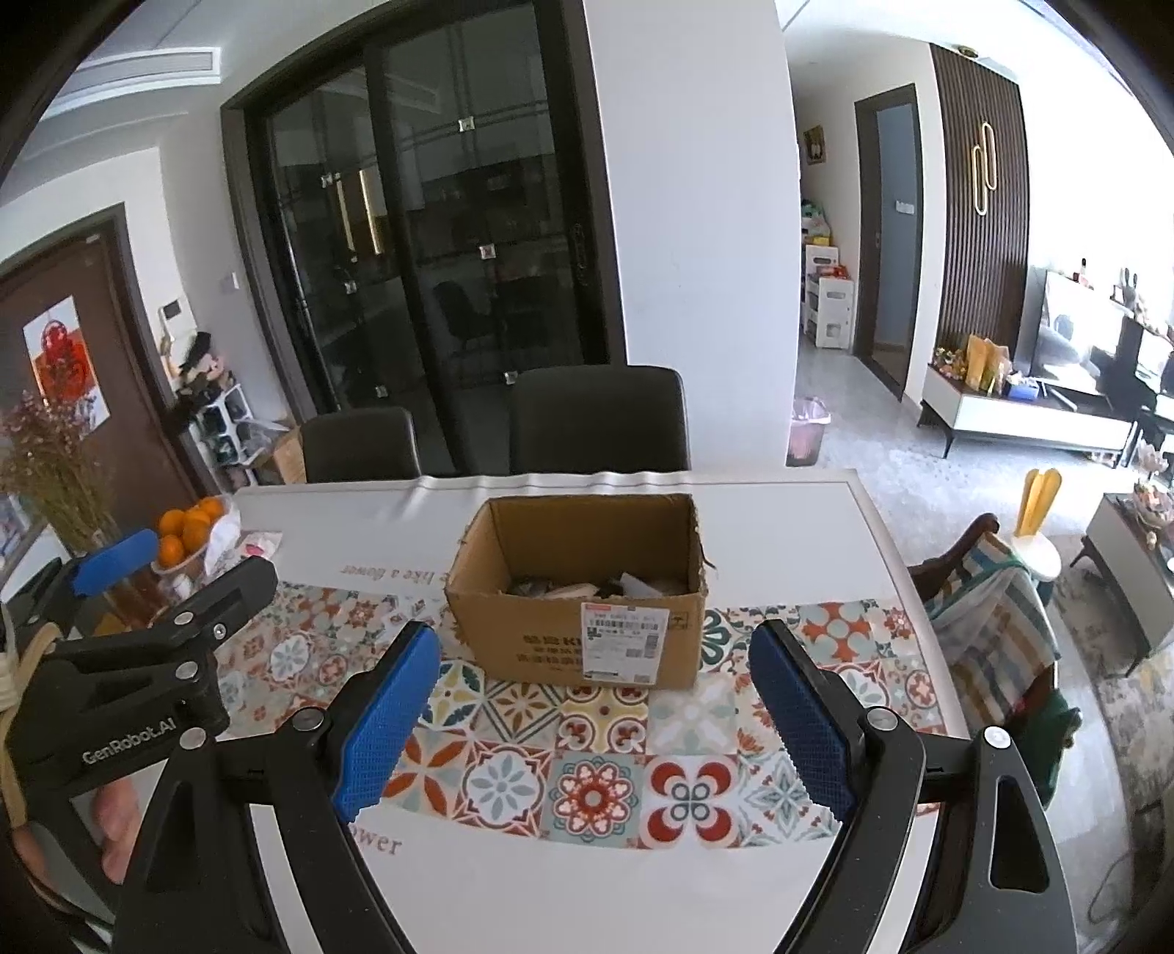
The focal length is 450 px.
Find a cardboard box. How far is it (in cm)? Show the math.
Pixel: (593, 538)
Endpoints: (575, 496), (575, 685)
Size in pixels = 685 - 496 = 189 px
Real size ≈ 19.5 cm
Distance from the camera = focal length * real size / size in pixels = 450 * 19.5 / 189 = 46.4 cm
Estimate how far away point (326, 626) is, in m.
0.548
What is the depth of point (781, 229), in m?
1.103
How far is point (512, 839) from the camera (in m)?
0.323
